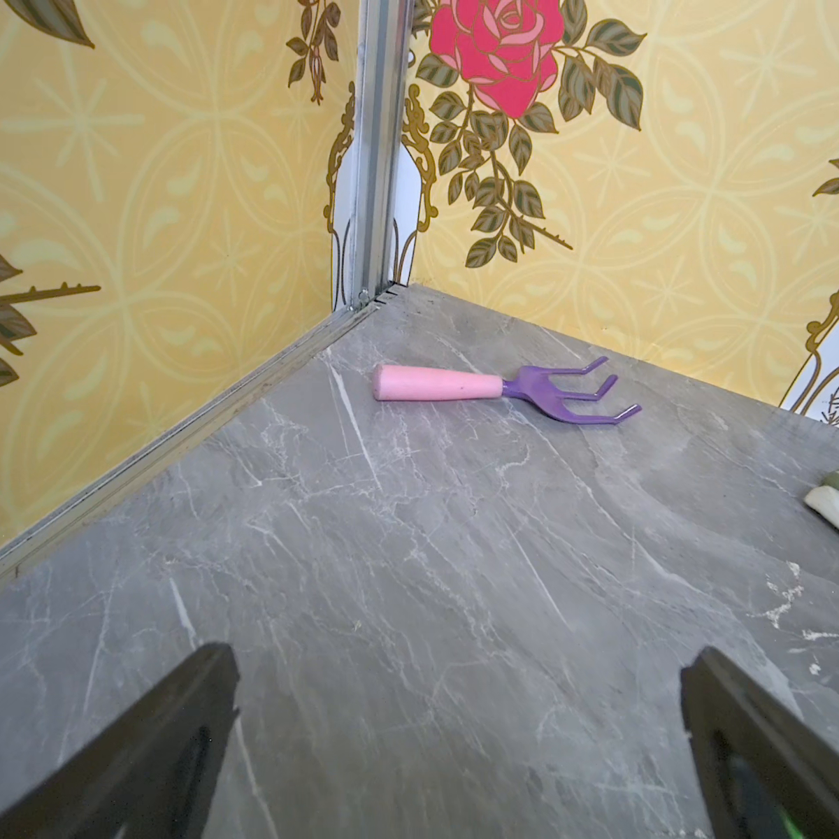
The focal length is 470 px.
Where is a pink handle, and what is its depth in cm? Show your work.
Pixel: (397, 382)
Edges: (373, 383), (502, 383)
Apparent size = 502 − 373 = 129 px
Physical size ≈ 10.3 cm
Distance from the camera = focal length × physical size ÷ apparent size = 470 × 10.3 ÷ 129 = 37.5 cm
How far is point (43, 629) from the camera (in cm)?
19.7
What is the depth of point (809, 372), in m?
0.47
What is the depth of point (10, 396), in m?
0.24
